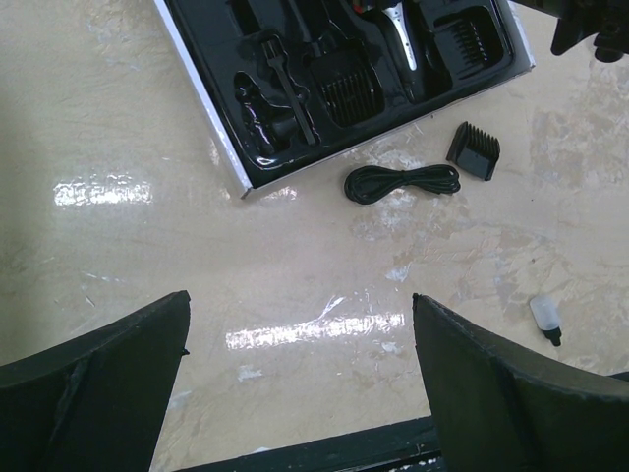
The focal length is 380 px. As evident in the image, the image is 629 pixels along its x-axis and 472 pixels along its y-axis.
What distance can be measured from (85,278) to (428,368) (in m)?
0.27

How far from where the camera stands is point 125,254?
0.30 meters

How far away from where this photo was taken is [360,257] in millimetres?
349

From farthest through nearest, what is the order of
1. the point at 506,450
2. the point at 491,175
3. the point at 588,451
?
1. the point at 491,175
2. the point at 506,450
3. the point at 588,451

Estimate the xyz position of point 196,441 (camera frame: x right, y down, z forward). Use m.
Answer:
(-0.102, 0.165, 0.311)

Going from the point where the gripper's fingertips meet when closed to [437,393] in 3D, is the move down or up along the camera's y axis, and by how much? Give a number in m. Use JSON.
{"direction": "down", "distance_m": 0.023}

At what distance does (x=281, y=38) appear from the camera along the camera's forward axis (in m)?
0.28

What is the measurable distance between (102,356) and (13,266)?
25.7cm

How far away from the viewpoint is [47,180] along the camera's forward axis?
0.930 ft

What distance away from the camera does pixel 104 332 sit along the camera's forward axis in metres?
0.10

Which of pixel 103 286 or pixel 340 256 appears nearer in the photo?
pixel 103 286

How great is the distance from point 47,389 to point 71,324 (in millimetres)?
260

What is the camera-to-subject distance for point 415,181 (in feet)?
1.13

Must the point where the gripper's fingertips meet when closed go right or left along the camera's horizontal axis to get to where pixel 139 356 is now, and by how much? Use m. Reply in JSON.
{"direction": "left", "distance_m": 0.042}

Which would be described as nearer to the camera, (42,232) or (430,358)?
(430,358)

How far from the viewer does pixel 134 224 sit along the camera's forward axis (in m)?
0.30

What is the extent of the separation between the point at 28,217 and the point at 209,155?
0.458ft

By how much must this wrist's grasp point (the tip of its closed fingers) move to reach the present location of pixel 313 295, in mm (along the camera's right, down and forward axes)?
(1, 25, 189)

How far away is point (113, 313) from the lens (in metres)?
0.29

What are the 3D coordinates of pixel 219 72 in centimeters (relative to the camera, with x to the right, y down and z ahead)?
(-7.0, -11.6, 26.4)

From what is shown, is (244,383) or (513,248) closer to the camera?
(244,383)

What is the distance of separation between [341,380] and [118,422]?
271 millimetres

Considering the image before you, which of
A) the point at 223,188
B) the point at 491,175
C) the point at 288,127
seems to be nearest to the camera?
the point at 288,127

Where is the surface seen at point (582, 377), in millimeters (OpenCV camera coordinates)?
(51, 27, 74)

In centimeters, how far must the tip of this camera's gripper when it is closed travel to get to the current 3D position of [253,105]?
17.9

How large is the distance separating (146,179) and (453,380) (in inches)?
10.90

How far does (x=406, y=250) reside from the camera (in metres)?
0.36
